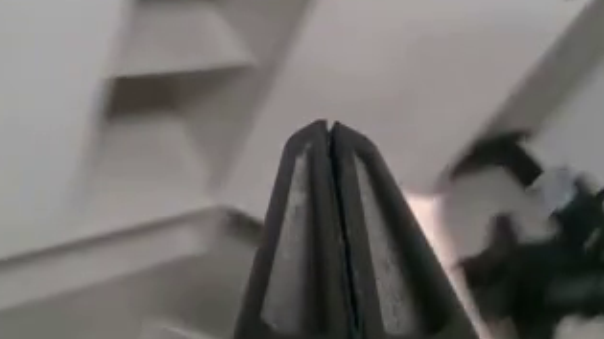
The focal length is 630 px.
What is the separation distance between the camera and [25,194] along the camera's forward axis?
1.517ft

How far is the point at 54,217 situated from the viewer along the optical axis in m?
0.502

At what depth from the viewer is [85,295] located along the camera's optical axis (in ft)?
2.230

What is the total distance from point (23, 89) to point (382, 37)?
299 mm

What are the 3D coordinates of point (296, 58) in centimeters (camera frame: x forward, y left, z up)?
(55.6, 0.7, 9.9)

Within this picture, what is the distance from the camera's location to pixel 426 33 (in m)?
0.542

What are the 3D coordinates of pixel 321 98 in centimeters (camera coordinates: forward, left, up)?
(58.9, -1.6, 6.7)

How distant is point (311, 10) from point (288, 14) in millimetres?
30

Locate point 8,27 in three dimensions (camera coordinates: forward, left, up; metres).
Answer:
(0.355, 0.172, 0.083)

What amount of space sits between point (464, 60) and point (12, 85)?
37.3 cm

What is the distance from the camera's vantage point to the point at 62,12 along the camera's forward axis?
1.223 ft

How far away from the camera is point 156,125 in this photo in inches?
27.12

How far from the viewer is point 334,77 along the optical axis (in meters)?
0.574

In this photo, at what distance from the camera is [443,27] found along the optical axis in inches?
21.19

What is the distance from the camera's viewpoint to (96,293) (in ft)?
2.276
